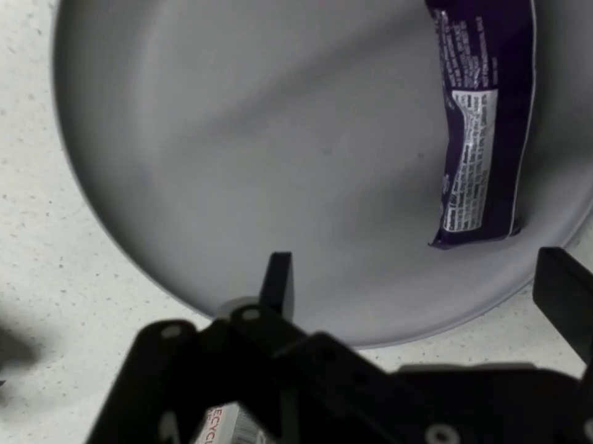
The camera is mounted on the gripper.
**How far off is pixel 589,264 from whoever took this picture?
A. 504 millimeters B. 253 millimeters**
B

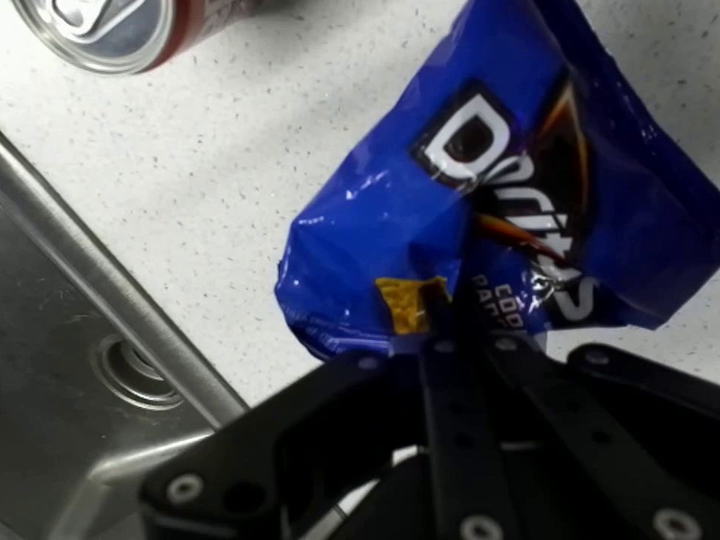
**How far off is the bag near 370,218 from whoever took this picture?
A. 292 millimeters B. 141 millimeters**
B

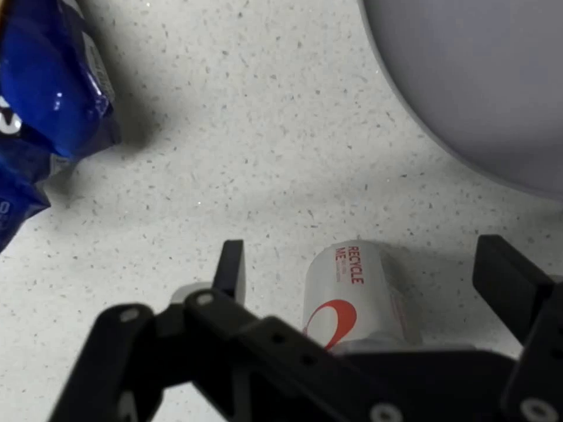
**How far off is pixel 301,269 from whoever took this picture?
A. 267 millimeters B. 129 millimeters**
A

